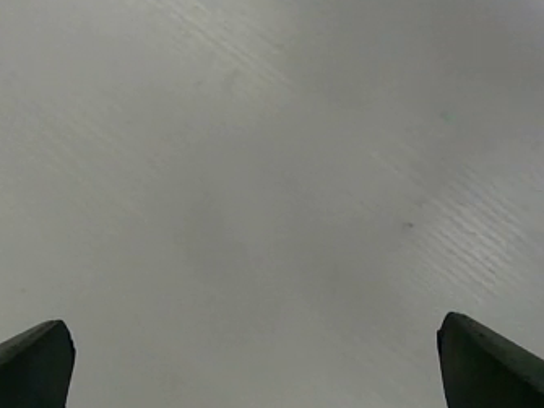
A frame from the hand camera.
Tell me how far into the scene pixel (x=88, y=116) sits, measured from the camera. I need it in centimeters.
28.5 cm
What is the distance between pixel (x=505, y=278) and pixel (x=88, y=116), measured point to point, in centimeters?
18.7 cm
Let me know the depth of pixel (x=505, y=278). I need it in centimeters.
24.4 cm
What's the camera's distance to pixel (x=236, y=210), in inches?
10.8 in
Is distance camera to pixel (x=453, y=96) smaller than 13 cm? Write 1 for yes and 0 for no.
0
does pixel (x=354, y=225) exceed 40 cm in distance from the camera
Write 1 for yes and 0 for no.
0
